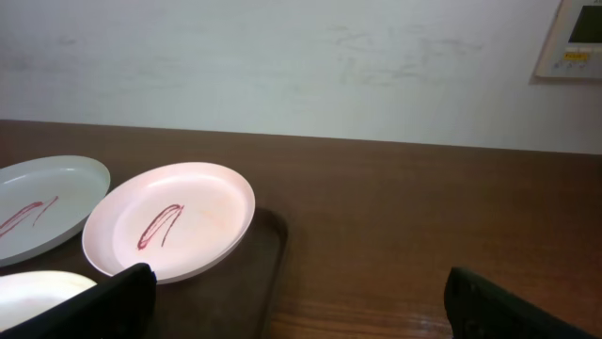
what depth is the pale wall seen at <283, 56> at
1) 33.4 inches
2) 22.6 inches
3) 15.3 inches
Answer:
2)
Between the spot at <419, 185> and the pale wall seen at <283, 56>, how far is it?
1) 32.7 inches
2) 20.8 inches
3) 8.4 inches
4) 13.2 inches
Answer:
4)
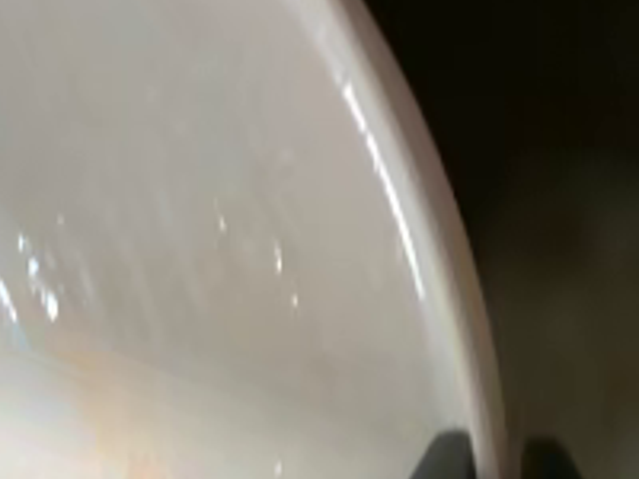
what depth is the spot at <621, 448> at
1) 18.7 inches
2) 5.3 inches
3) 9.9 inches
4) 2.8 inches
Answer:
2)
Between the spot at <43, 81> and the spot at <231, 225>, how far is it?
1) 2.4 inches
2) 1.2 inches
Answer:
2)
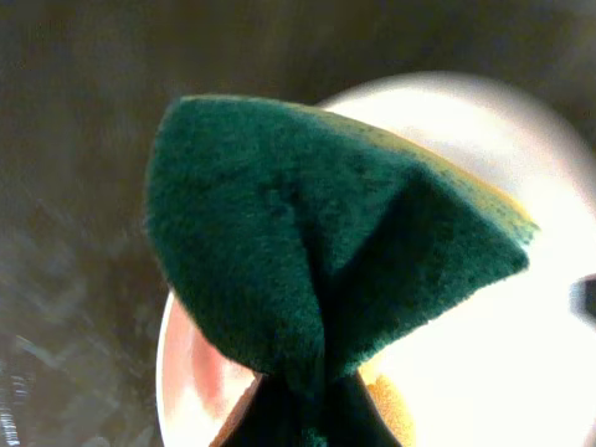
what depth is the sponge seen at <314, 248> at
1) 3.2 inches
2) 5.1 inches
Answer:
1)
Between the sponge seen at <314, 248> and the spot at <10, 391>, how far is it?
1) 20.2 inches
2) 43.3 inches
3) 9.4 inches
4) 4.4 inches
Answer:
4)
